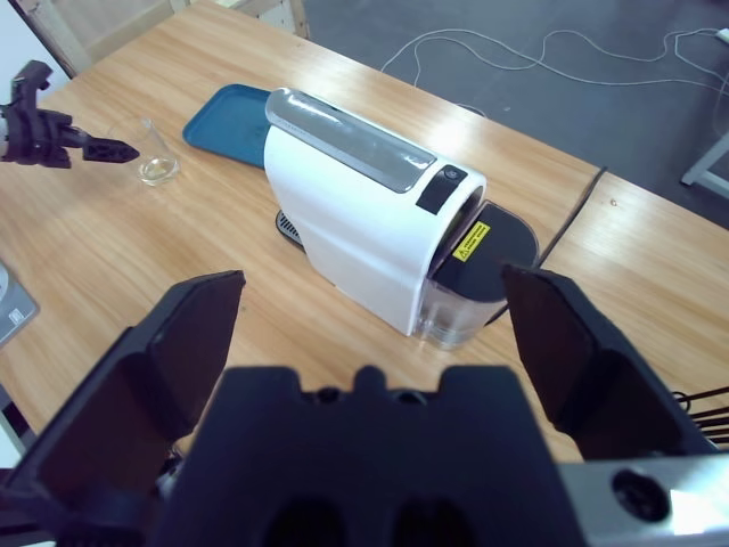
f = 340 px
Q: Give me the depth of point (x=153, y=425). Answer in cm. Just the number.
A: 7.8
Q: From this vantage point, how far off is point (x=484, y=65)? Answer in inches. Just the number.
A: 73.5
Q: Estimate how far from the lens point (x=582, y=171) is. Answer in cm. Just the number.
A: 54.6
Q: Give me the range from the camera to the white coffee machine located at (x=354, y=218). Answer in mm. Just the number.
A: 296
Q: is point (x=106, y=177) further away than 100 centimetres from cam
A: no
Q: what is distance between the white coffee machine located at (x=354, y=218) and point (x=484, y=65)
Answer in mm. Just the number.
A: 2063
